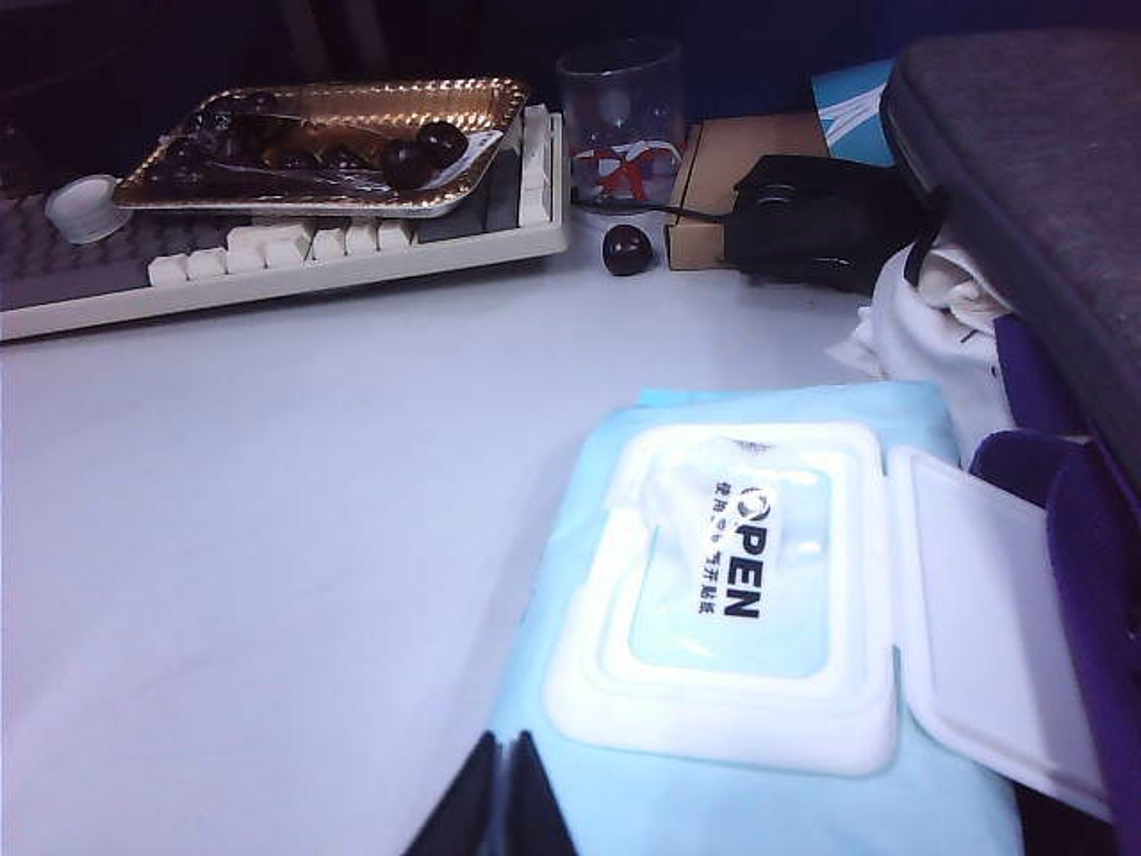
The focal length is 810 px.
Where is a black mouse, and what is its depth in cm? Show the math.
Position in the image: (801, 214)
Endpoints: (815, 285), (833, 158)
Size in the image = √((833 − 815)² + (285 − 158)²) = 128 px
True size ≈ 6.4 cm
Distance = focal length × true size ÷ size in the image = 810 × 6.4 ÷ 128 = 40.5 cm
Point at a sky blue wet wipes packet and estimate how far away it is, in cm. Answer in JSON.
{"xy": [749, 814], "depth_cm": 18.0}
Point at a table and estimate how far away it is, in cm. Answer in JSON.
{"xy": [270, 502], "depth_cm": 34.8}
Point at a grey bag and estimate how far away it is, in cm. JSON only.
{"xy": [1036, 177], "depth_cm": 26.3}
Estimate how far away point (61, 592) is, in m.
0.319
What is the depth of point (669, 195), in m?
0.528
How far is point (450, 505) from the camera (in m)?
0.330
